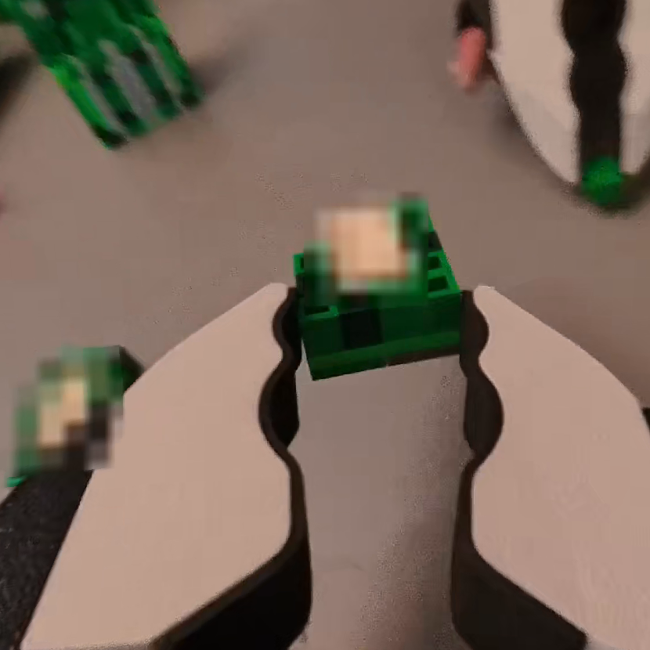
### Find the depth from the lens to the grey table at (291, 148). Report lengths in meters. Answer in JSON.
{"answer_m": 0.323}

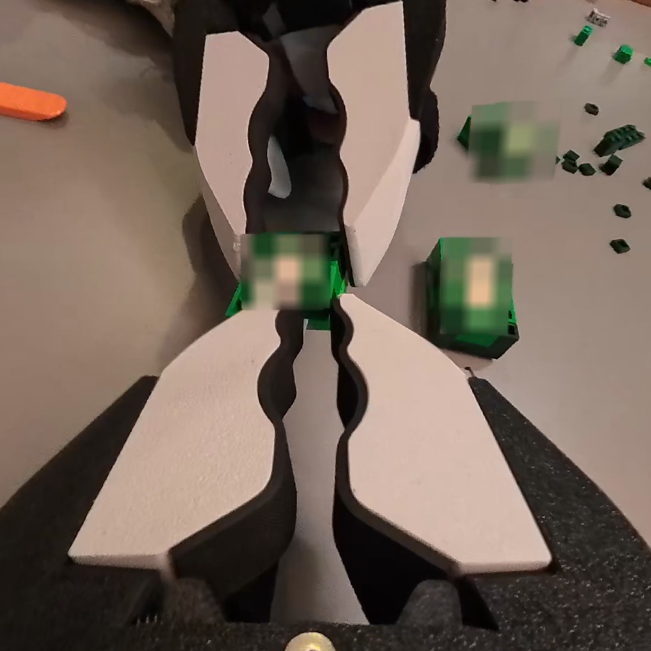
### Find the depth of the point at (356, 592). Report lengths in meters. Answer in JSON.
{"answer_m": 0.145}

